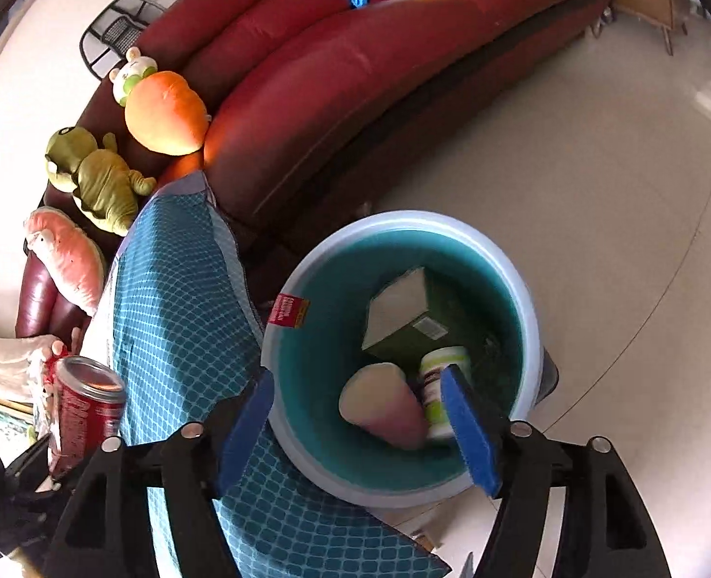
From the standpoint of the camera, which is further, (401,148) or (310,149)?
(401,148)

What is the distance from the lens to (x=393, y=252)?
0.278m

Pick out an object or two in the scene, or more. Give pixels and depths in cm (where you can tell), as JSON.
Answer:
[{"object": "green dinosaur plush", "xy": [99, 176]}, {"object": "carrot plush", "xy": [167, 113], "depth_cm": 62.3}, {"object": "green box", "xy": [411, 317], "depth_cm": 28.0}, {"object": "pinkish cup", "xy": [387, 405], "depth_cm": 23.8}, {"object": "white-and-green bottle", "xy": [440, 391]}]

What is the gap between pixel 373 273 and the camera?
304 mm

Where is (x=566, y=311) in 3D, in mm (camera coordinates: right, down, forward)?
(423, 42, 493)

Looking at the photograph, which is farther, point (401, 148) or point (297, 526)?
point (401, 148)

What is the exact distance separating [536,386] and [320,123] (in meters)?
0.511

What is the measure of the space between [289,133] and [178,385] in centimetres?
44.6

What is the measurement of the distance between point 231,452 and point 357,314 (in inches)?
10.95

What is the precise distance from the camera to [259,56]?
70.3 centimetres

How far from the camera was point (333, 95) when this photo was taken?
1.496 ft

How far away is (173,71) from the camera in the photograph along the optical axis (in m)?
0.641

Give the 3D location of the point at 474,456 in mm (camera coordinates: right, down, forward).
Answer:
(35, 49, 73)

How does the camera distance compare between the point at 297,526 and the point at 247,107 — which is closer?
the point at 297,526

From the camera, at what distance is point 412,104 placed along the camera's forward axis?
1.740 ft

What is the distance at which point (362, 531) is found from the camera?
171mm

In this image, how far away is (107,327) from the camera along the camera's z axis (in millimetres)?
433

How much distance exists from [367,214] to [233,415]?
73.8cm
